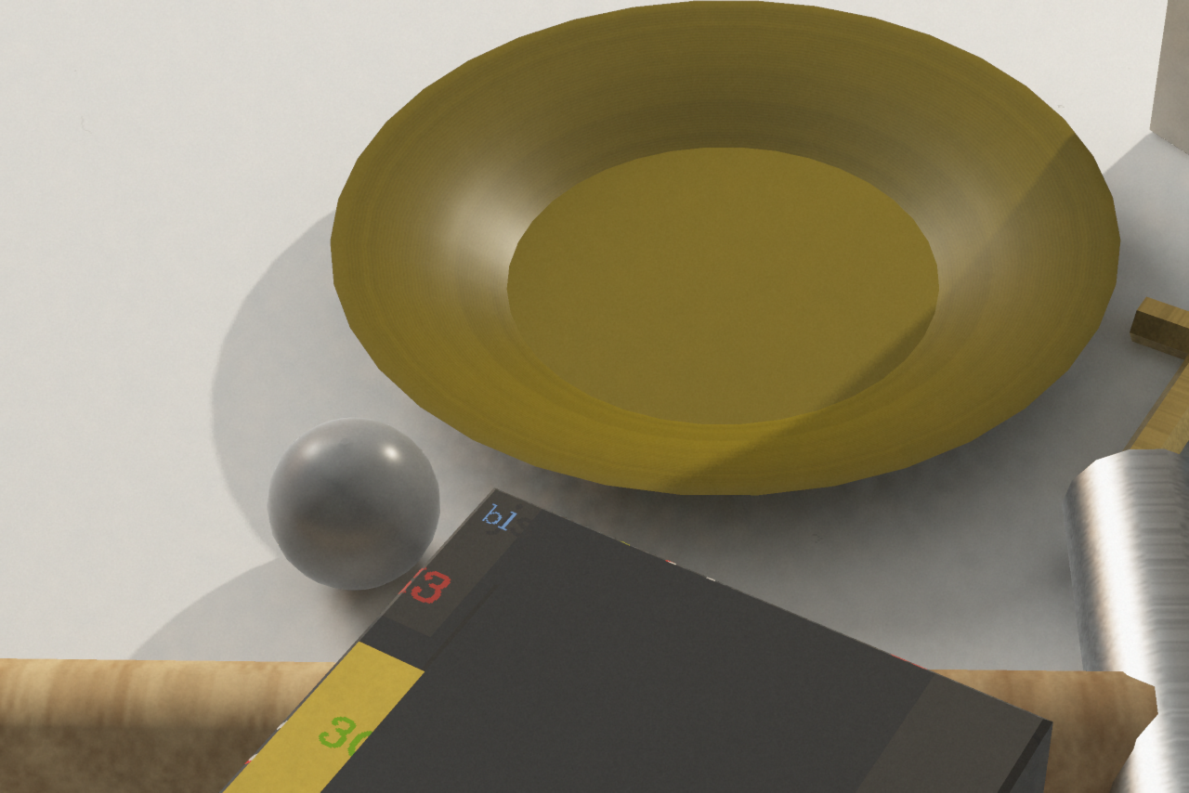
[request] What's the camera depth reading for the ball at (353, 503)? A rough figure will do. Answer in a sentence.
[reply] In camera coordinates, the ball at (353, 503) has a depth of 17 inches.
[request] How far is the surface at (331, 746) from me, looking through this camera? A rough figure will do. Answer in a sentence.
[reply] Seen from the camera, the surface at (331, 746) lies at a depth of 10 inches.
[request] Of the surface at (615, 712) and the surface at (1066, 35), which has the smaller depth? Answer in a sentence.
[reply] Between the surface at (1066, 35) and the surface at (615, 712), the nearer to the camera turns out to be the surface at (615, 712).
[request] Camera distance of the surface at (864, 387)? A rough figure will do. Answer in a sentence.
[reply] The image puts the surface at (864, 387) at a depth of 18 inches.
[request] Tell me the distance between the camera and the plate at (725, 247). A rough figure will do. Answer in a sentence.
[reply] The range from the camera to the plate at (725, 247) is 20 inches.
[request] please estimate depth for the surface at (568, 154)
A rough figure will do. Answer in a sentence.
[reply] The surface at (568, 154) sits 21 inches from the camera.
